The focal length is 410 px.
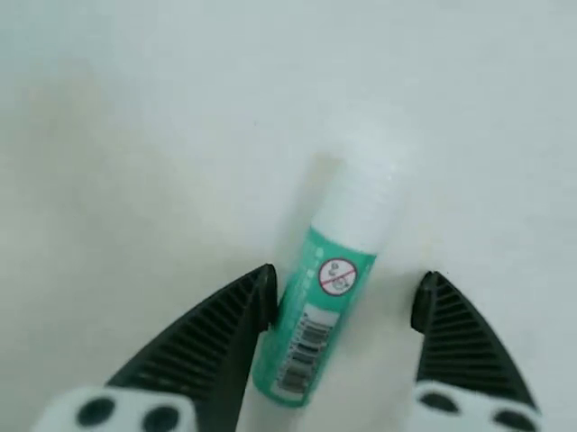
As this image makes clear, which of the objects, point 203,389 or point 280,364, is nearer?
point 203,389

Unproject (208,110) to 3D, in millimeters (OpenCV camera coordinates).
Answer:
(-26, -32, 121)

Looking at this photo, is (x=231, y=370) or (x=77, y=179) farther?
(x=77, y=179)

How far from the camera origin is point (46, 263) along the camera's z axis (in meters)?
0.14

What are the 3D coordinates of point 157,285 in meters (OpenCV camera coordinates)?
(-0.046, 0.023, 0.135)

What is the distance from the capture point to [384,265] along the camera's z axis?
0.13m

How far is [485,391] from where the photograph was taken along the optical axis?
0.08 m

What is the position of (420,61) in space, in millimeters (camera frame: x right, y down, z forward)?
(34, -43, 113)

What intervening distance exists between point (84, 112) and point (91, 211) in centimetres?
3.1

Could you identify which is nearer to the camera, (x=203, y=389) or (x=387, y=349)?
(x=203, y=389)

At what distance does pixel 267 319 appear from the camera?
4.75 inches

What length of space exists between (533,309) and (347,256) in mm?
60

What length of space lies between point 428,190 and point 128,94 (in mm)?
94

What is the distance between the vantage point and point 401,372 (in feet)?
0.44

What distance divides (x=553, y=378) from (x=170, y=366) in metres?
0.12

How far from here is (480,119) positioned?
0.374 ft

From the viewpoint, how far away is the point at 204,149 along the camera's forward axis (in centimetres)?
12.4

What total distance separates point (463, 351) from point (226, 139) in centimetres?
8.5

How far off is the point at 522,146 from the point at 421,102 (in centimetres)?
3.1

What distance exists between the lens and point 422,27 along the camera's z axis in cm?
11.1

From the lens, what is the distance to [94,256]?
13.5 centimetres
